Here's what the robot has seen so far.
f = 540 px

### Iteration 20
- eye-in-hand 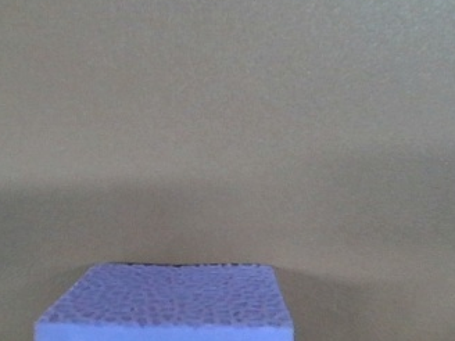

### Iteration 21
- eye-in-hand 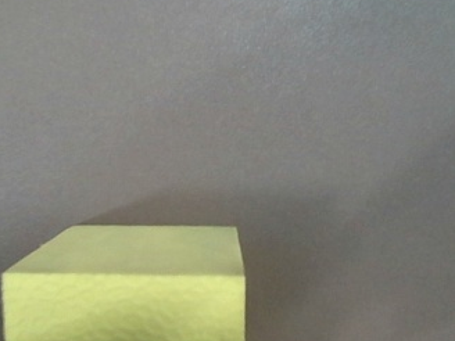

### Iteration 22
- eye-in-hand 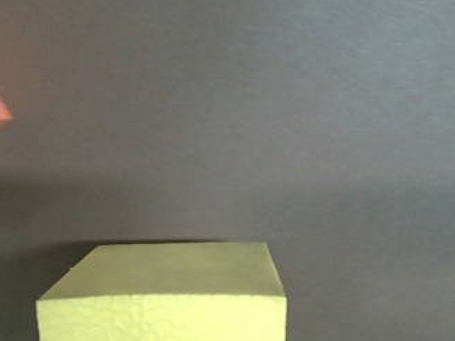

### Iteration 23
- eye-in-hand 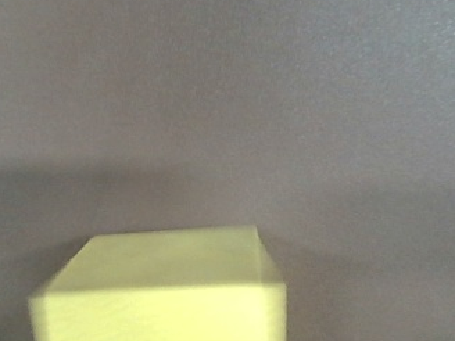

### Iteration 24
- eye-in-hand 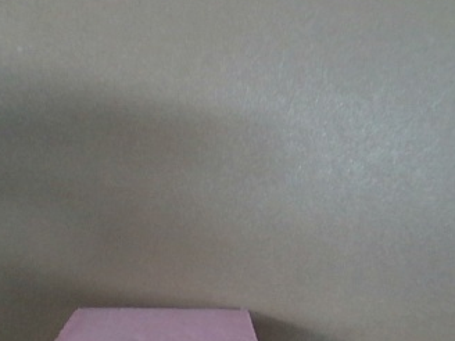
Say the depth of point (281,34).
7.5 inches.

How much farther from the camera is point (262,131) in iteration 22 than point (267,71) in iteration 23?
1.2 inches.

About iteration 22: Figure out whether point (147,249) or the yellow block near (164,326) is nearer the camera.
The yellow block near (164,326).

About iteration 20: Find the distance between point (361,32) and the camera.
6.5 inches.

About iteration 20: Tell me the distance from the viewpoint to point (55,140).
6.8 inches.

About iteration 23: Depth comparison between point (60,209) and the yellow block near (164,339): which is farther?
Point (60,209).

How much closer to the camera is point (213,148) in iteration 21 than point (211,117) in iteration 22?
1.1 inches.

